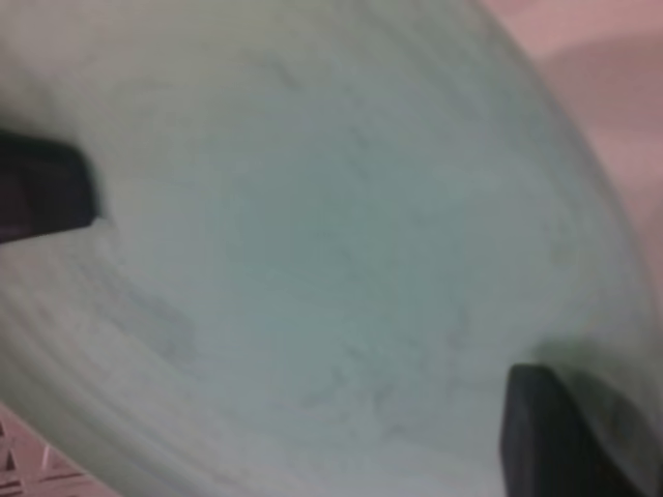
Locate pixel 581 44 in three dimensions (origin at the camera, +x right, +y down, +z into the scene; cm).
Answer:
(8.6, -7.0, 21.3)

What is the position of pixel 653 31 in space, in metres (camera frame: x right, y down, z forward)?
(0.101, -0.069, 0.195)

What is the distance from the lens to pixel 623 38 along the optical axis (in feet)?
0.663

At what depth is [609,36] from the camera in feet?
0.674

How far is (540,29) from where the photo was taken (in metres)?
0.224

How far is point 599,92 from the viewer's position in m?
0.208

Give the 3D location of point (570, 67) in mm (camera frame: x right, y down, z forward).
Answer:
(83, -63, 217)

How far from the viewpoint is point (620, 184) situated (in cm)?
20.1

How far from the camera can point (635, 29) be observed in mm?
199

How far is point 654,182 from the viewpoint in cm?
19.3

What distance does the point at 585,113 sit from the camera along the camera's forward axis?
21.1cm

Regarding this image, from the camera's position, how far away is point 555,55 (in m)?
0.220
